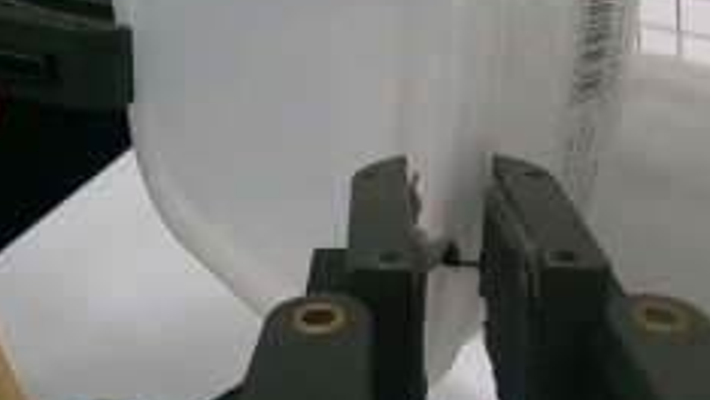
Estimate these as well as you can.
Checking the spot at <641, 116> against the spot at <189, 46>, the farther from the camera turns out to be the spot at <641, 116>.
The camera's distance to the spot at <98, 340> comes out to 41.4cm.
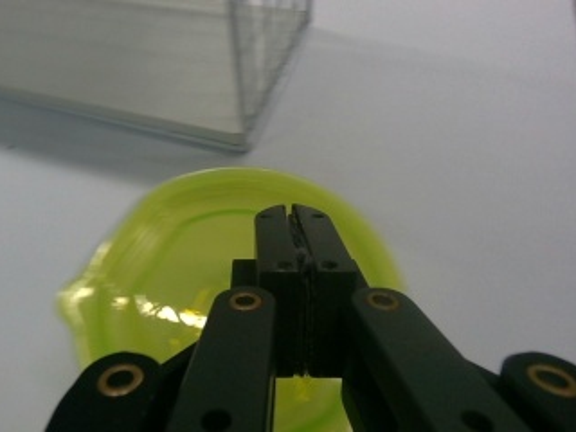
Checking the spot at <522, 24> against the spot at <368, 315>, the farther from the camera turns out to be the spot at <522, 24>.
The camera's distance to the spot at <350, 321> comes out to 7.1cm.
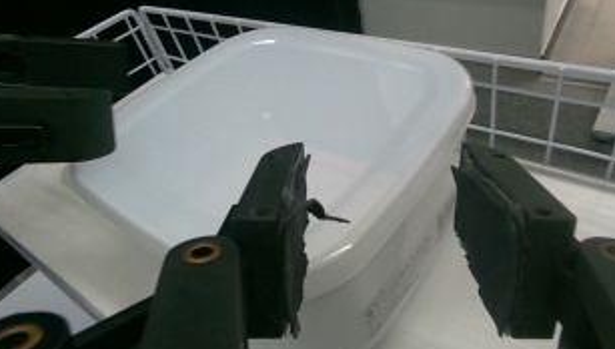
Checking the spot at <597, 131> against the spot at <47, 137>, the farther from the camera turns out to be the spot at <597, 131>.
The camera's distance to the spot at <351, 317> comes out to 12.4cm.
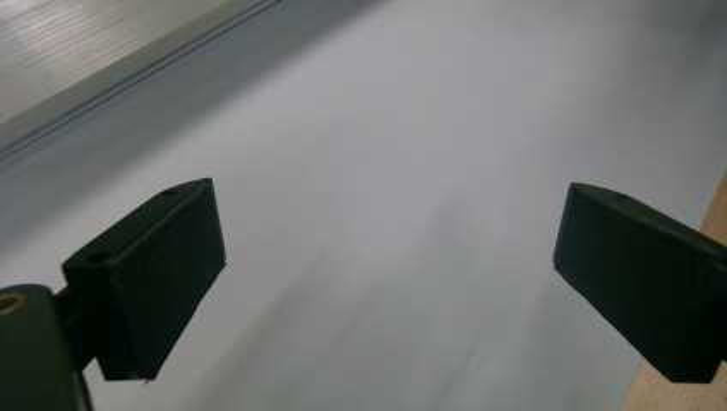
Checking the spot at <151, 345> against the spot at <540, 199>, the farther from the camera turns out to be the spot at <540, 199>.
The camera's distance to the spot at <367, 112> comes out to 17.8cm.
